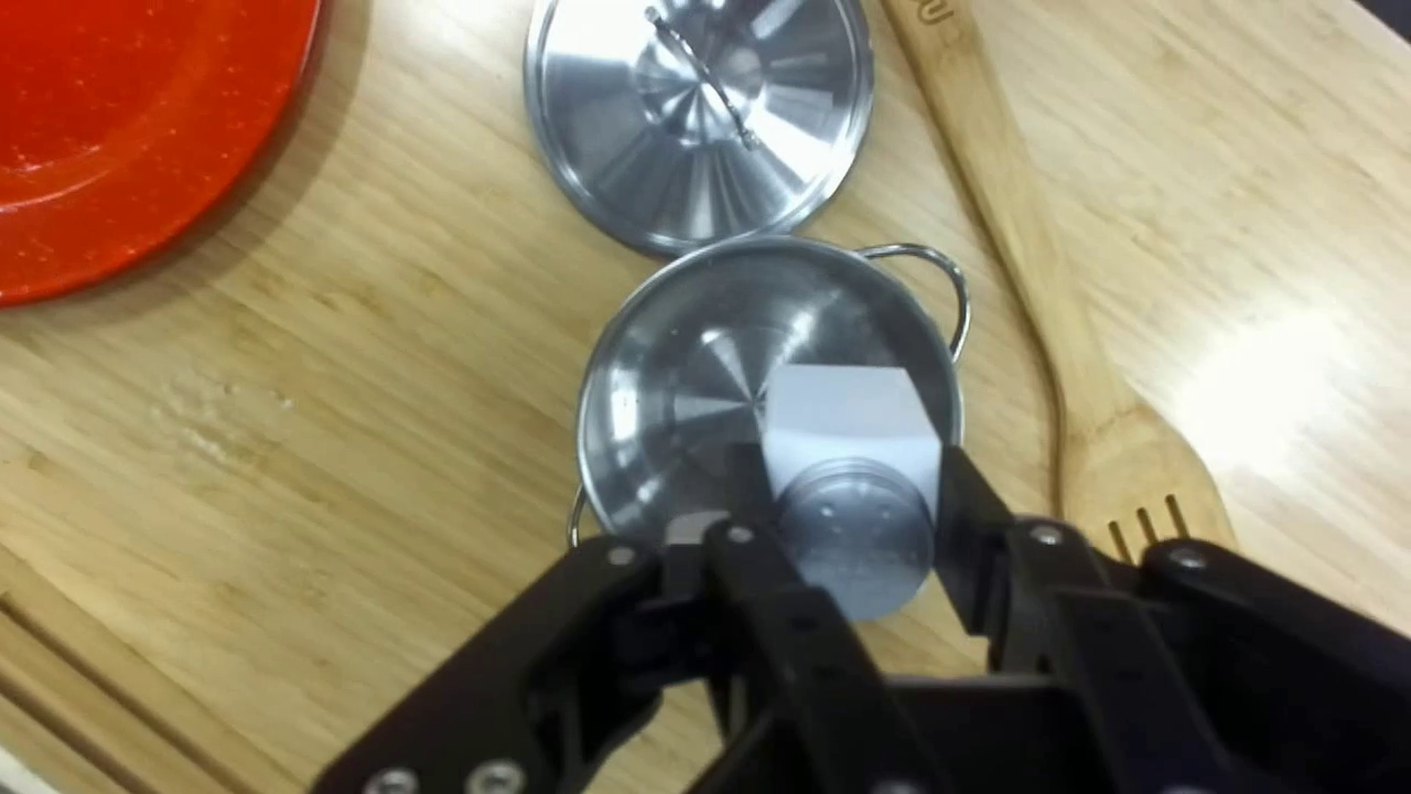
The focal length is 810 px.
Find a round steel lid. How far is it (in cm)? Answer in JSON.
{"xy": [697, 117], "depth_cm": 28.5}
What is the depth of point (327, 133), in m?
0.288
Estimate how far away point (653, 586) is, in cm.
12.0
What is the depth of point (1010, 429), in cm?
31.1
